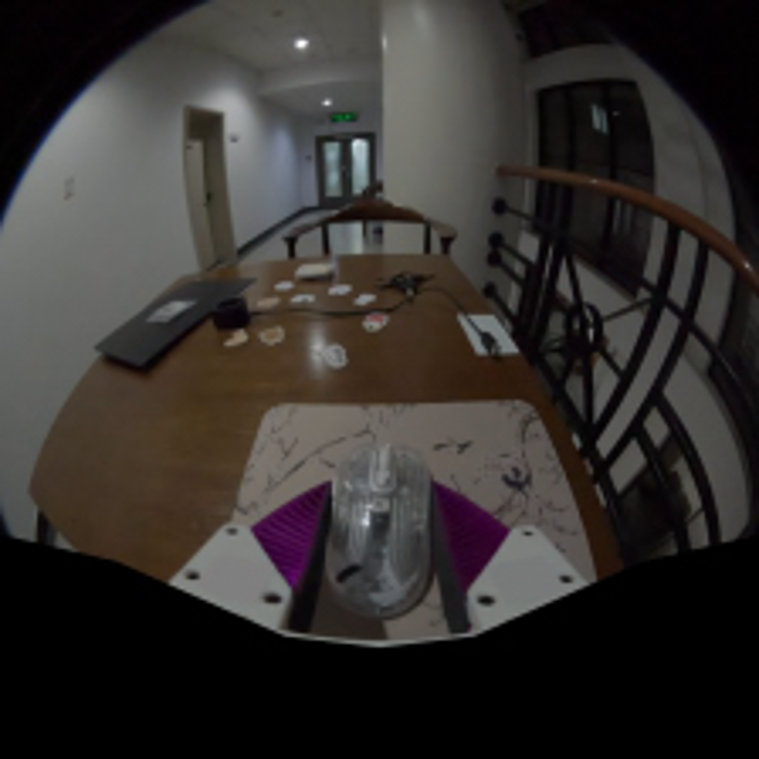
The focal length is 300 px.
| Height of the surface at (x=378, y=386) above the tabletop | 0.0cm. |
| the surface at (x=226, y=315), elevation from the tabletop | 2.1cm. |
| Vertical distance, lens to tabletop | 19.6cm. |
